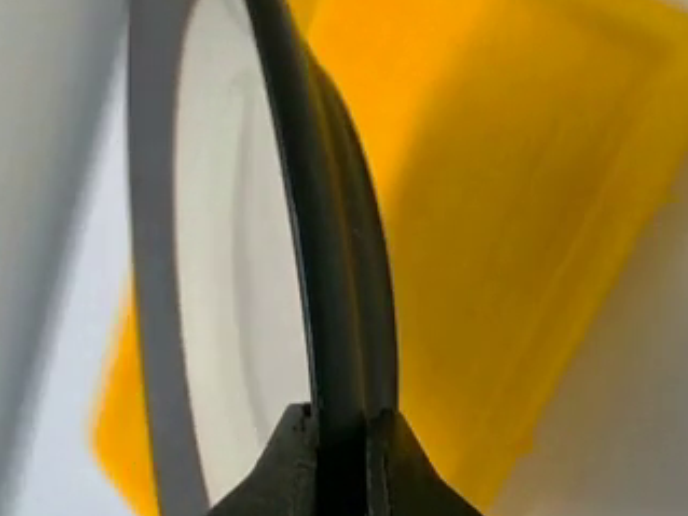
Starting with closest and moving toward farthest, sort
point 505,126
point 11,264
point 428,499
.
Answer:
point 428,499, point 505,126, point 11,264

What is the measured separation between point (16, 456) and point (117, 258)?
0.816ft

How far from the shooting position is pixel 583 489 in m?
0.356

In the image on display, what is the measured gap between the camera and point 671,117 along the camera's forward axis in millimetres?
303

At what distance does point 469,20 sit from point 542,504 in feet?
0.718

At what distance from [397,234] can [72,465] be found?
0.373 meters

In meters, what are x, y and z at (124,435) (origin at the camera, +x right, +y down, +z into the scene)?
(-0.136, 0.110, 0.524)

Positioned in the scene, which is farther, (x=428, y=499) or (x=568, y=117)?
(x=568, y=117)

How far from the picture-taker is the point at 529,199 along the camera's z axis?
0.369 metres

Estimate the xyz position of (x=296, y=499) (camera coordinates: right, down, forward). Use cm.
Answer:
(-0.6, 2.8, 9.9)

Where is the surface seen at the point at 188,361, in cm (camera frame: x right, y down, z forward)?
(-4.9, 3.3, 26.6)

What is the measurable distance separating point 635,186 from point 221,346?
0.172m

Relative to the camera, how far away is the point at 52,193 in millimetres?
699

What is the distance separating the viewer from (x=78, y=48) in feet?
2.115

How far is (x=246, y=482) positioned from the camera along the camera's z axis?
0.104 m

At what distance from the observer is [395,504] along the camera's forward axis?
0.319 feet

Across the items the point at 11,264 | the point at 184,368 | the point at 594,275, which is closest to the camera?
the point at 184,368

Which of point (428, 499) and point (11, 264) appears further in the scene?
point (11, 264)

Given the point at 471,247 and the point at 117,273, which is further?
the point at 117,273

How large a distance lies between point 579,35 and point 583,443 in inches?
6.68

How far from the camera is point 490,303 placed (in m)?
0.385

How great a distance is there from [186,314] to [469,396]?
0.572 feet

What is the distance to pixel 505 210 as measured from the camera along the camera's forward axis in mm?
377
